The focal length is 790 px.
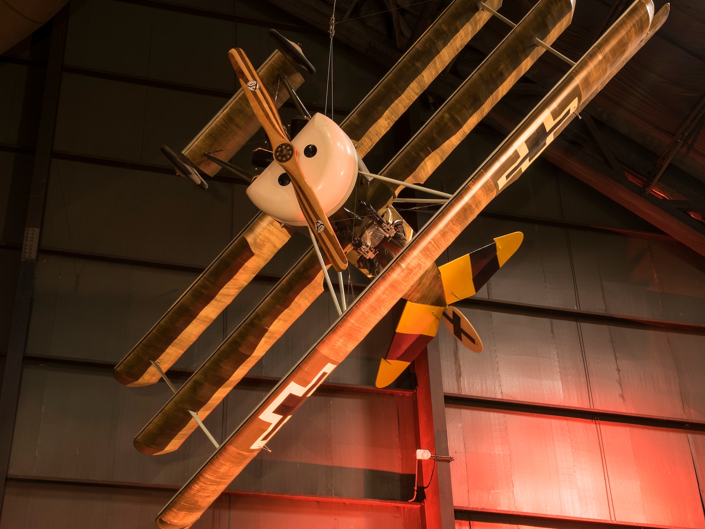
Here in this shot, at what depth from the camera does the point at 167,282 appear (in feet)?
29.6

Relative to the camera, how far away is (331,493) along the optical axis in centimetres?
846

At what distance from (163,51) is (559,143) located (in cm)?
538

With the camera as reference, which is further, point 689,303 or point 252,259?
point 689,303

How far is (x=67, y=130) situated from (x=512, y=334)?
5.95 metres

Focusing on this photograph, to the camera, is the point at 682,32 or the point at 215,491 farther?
the point at 682,32

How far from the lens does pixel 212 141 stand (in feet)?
20.5

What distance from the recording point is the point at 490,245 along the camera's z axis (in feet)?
20.5

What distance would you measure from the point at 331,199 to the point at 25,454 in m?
4.72

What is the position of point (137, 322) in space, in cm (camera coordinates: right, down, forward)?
(-238, 64, 874)

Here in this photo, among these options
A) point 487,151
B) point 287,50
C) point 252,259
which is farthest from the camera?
point 487,151

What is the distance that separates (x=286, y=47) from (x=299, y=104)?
0.47 m

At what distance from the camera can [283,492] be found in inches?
327

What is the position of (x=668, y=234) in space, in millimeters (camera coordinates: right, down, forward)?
(4315, -406, 10700)

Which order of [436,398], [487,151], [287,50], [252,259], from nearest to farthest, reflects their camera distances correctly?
[287,50] → [252,259] → [436,398] → [487,151]

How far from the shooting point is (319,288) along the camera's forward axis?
6470mm

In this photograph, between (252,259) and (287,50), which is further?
(252,259)

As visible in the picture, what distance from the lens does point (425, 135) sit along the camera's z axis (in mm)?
6266

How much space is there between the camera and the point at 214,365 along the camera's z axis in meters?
6.49

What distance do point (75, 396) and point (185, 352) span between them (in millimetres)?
1212

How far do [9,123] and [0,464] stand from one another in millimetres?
4176

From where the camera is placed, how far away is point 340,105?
10.6 meters

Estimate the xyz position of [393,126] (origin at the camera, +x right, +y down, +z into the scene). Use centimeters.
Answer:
(58, -191, 1084)
